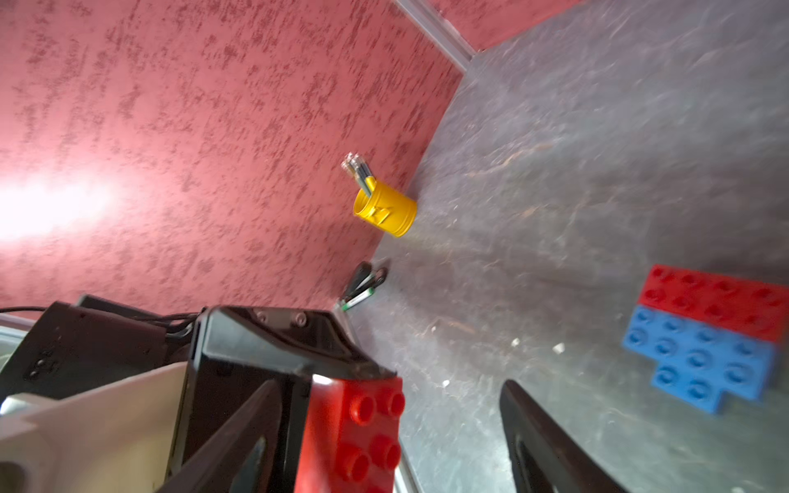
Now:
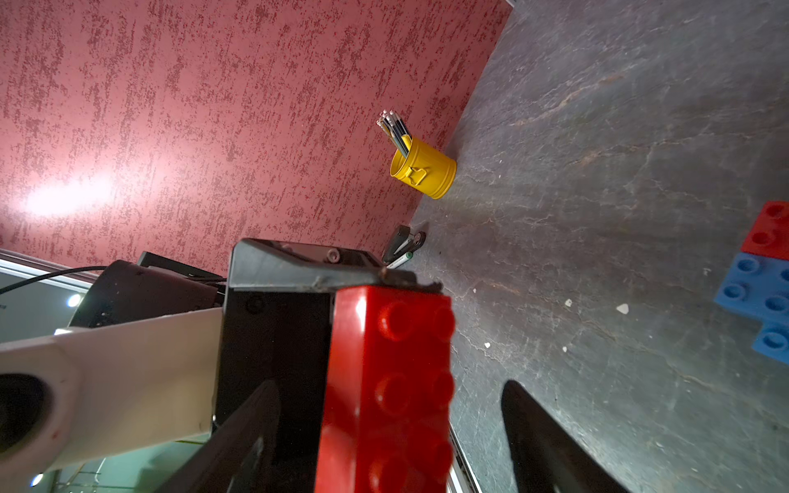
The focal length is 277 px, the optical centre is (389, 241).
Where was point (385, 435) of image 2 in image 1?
moved
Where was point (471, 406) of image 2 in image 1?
[431, 446]
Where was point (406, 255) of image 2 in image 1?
[368, 291]
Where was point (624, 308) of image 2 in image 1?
[560, 347]
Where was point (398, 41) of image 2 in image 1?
[364, 90]
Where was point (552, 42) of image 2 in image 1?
[497, 108]
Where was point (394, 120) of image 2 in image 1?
[359, 162]
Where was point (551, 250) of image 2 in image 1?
[500, 292]
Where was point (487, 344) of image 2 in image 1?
[446, 382]
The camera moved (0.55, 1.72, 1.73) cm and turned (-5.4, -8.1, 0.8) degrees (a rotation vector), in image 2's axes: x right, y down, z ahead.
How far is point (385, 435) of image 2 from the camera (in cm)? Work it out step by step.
Match in image 1: it moved, so can't triangulate
Estimated depth ~ 6.6 cm
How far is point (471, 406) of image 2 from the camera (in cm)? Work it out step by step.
Match in image 1: (431, 446)
Lens distortion: small, but non-square pixels can throw off triangulation
Estimated depth ~ 35.0 cm
